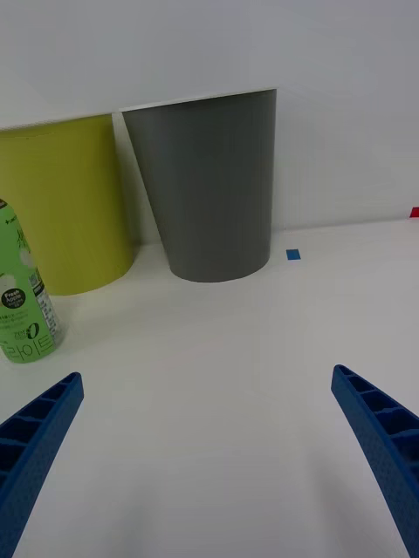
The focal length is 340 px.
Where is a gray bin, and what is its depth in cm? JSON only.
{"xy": [209, 183], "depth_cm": 40.2}
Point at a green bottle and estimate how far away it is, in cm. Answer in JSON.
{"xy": [28, 323], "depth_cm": 34.8}
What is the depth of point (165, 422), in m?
0.28
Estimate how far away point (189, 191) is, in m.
0.41
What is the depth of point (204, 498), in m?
0.22
